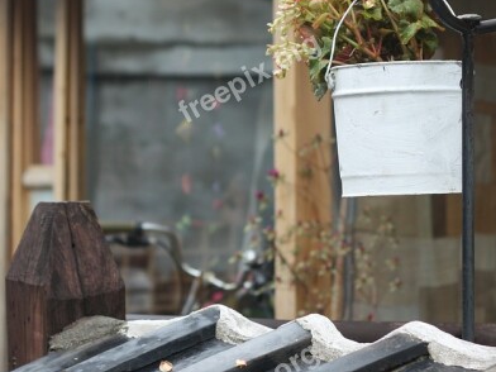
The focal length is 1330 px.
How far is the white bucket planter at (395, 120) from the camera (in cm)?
194.5
